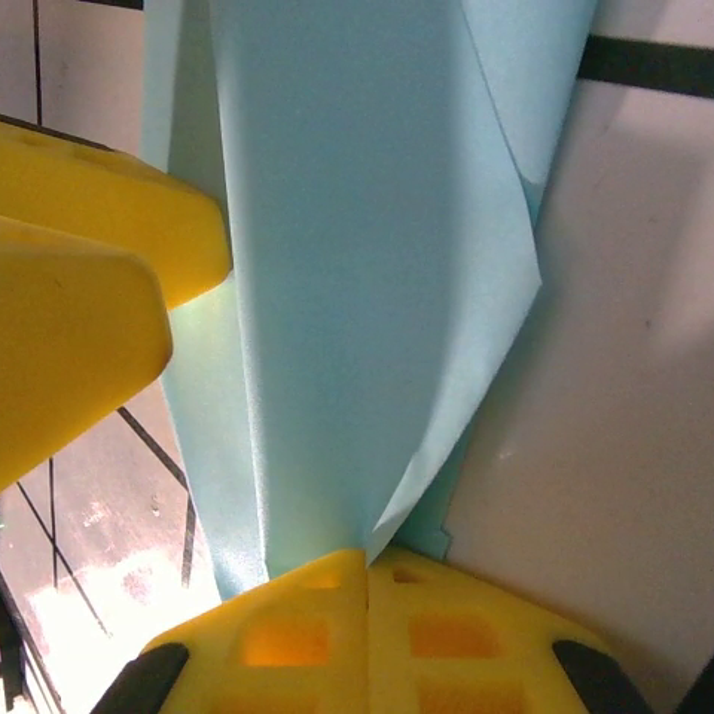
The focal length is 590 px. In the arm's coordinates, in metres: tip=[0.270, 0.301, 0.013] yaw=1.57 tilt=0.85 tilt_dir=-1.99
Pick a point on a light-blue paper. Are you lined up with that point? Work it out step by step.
Light-blue paper: at (390, 130)
Going straight down, the gripper lands at: (379, 572)
Error right in the image ≈ 0.011 m
Error up in the image ≈ 0.065 m
Image right, in the arm's axes = (cos(yaw), sin(yaw)) = (cos(1.57), sin(1.57)) = (0.001, 1.000)
Image up, in the arm's axes = (-sin(yaw), cos(yaw)) = (-1.000, 0.001)
Move = error right × image right + error up × image up = 0.011 × (0.001, 1.000) + 0.065 × (-1.000, 0.001) = (-0.065, 0.011) m
Target = tip + move = (0.270, 0.301) + (-0.065, 0.011) = (0.205, 0.312) m
Distance to move = √((-0.065)² + 0.011²) = 0.066 m
Lined up (within 0.02 m)? 0.066 ≥ 0.02, so no
